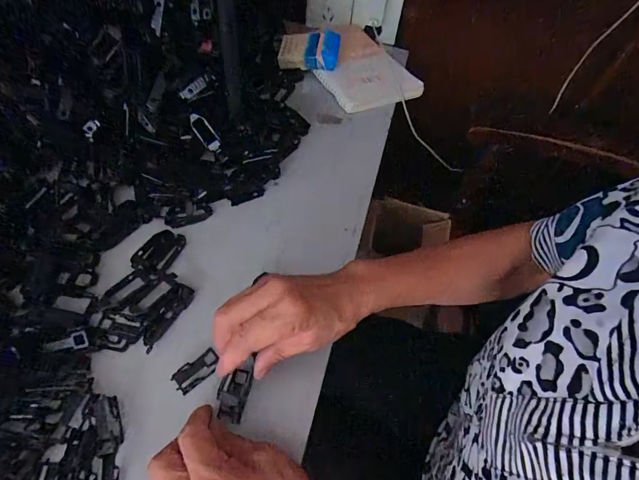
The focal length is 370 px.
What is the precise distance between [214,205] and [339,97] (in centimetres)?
26.7

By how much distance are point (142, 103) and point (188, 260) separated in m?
0.189

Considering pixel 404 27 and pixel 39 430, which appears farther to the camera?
pixel 404 27

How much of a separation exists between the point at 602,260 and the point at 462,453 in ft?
0.552

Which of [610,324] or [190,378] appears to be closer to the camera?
[610,324]

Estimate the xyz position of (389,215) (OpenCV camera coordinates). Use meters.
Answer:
(0.125, -0.044, 0.663)

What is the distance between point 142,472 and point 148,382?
6.7cm

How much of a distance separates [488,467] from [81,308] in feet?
1.143

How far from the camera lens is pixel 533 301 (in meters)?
0.240

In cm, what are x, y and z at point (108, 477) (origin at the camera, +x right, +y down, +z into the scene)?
(-15.7, 17.7, 27.4)

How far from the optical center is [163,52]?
409 mm

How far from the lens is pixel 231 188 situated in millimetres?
437

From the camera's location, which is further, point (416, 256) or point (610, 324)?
point (416, 256)

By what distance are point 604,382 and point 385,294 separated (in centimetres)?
16.2

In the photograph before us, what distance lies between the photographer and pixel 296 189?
0.456 m

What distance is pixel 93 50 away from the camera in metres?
0.402

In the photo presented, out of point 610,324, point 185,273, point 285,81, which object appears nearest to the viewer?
point 610,324

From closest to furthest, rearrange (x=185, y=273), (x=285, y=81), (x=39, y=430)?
1. (x=39, y=430)
2. (x=185, y=273)
3. (x=285, y=81)

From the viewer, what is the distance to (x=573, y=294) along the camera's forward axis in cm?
21.9

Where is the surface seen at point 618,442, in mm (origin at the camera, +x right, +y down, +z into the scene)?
(136, 92, 167)

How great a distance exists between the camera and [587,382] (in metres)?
0.188

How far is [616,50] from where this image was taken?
24.15 inches

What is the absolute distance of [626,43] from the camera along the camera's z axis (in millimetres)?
604
